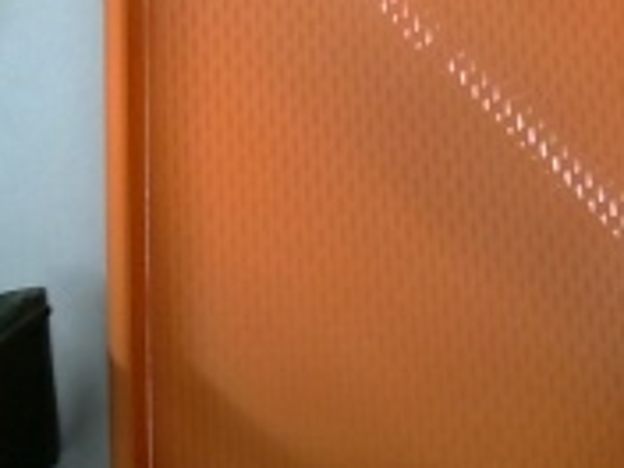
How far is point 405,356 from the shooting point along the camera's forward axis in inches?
3.72

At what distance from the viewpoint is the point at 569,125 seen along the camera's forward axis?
10.0 centimetres

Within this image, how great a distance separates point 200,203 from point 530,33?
49mm

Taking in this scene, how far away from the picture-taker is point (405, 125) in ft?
0.331

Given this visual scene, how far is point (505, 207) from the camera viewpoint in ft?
0.322

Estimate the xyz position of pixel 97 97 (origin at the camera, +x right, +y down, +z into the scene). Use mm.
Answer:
(-29, -18, 105)

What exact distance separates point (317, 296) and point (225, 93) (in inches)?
1.16

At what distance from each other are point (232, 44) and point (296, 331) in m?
0.039

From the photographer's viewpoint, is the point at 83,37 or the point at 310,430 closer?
the point at 310,430

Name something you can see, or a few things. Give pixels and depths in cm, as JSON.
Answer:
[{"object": "orange case", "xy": [423, 189], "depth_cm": 9.9}]

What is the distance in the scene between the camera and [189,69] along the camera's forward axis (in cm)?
10.3

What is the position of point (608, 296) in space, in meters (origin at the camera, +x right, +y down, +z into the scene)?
(0.037, 0.008, 0.096)

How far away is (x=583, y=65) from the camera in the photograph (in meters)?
0.101

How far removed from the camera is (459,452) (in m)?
0.093

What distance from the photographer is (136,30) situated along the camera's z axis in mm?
104

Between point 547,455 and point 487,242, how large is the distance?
1.08 inches
